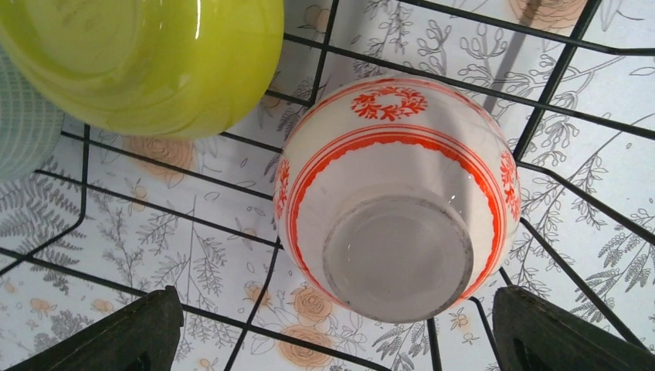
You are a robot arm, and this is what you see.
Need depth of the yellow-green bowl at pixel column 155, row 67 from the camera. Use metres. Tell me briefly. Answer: Depth: 0.112 meters.
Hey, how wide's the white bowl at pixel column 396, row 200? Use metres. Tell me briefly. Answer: Close to 0.091 meters.
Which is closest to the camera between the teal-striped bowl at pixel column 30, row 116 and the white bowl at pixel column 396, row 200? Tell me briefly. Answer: Closer: the white bowl
